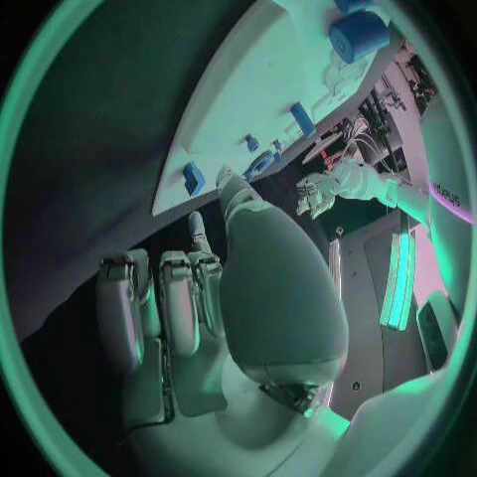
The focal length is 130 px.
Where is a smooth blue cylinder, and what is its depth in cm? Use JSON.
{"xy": [307, 126], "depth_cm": 12.7}
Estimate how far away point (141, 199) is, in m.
0.133
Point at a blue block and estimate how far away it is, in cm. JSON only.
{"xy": [194, 179], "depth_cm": 13.5}
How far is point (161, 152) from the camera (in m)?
0.100
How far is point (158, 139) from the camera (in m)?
0.086
